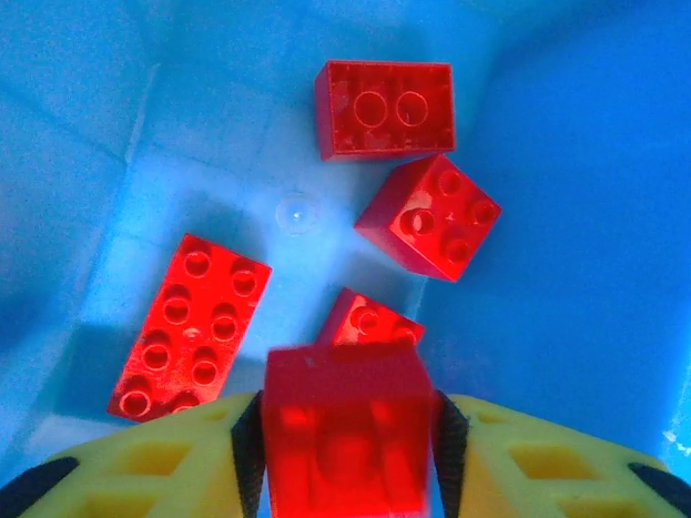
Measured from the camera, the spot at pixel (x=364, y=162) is 17.5 cm away.
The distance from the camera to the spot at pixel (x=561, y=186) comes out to 13.5 cm.
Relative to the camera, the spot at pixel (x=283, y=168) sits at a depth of 16.9 cm.
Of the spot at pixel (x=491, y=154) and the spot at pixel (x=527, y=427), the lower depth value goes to the spot at pixel (x=527, y=427).
